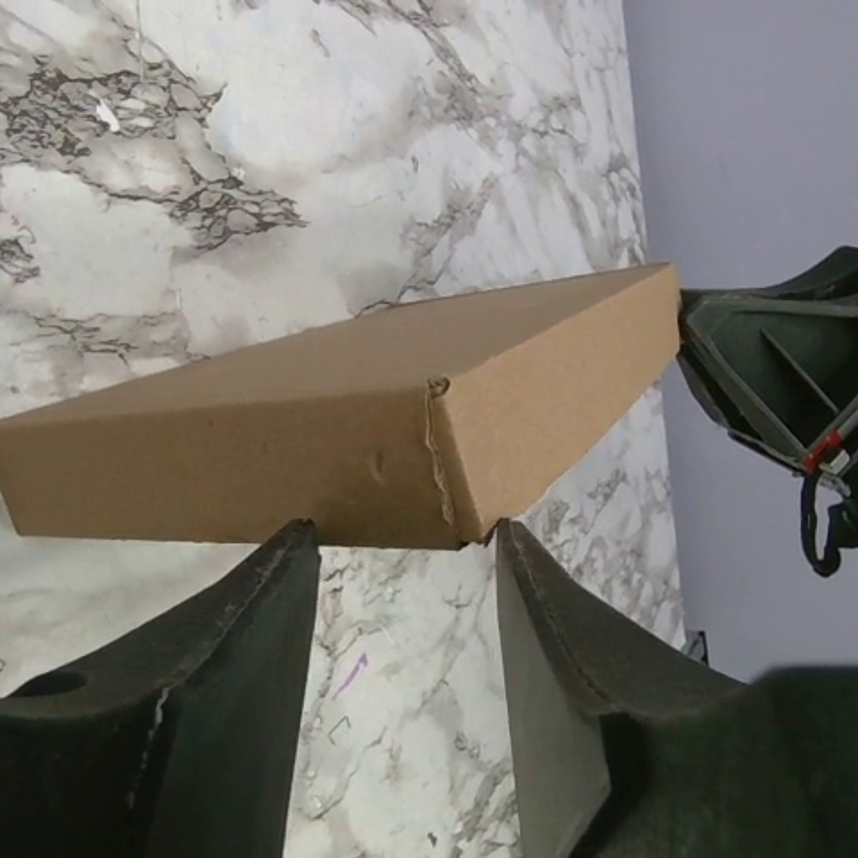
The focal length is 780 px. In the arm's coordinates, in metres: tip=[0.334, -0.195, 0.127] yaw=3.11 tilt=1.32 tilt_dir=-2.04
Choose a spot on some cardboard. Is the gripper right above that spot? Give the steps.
Cardboard: at (394, 424)
Going straight down, the gripper lands at: (45, 553)
Error right in the image ≈ -0.021 m (measured parallel to the ground, though from here the point appears right of the landing spot)
Error up in the image ≈ 0.016 m
Image right, in the arm's axes = (cos(yaw), sin(yaw)) = (cos(3.11), sin(3.11)) = (-1.000, 0.032)
Image up, in the arm's axes = (-sin(yaw), cos(yaw)) = (-0.032, -1.000)
Move = error right * image right + error up * image up = -0.021 * (-1.000, 0.032) + 0.016 * (-0.032, -1.000) = (0.020, -0.017) m
Goal = tip + move = (0.334, -0.195) + (0.020, -0.017) = (0.354, -0.212) m
Distance to move = sqrt(0.020^2 + (-0.017)^2) = 0.026 m
Lined up (within 0.02 m)? 0.026 >= 0.02, so no
